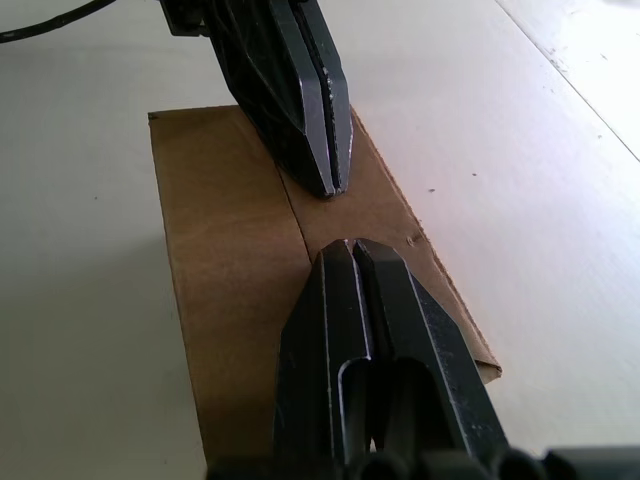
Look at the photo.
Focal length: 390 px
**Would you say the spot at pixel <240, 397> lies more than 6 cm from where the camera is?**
yes

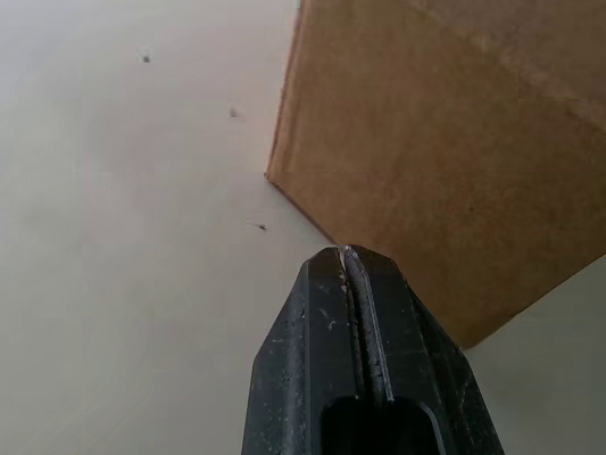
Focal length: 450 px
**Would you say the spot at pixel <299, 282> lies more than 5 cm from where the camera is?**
yes

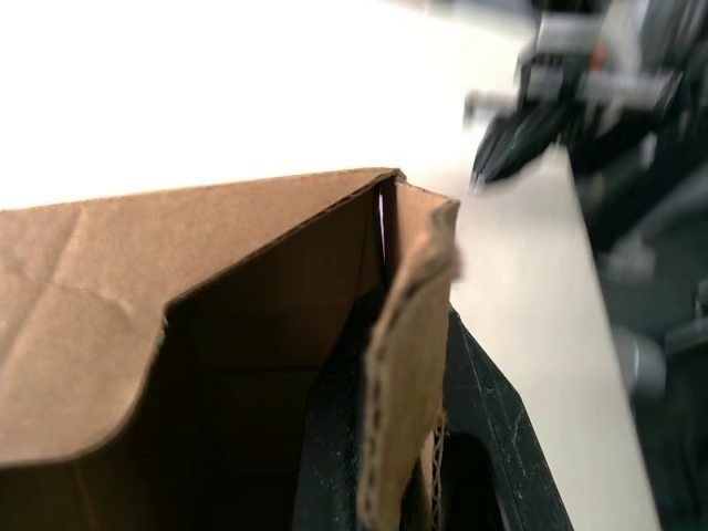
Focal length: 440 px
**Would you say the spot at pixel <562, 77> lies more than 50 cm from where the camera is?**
no

